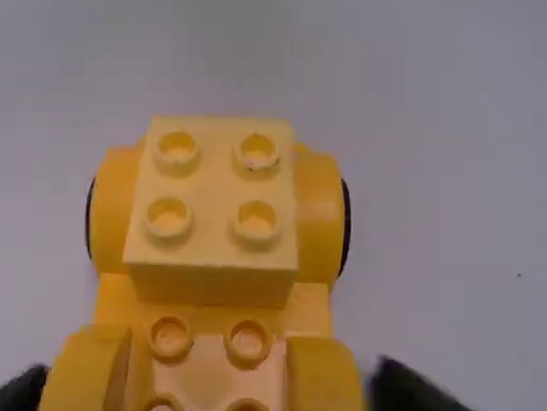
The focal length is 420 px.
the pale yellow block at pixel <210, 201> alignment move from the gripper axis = left 0.1 centimetres; up 4.2 centimetres
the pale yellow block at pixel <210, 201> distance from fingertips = 4.3 centimetres
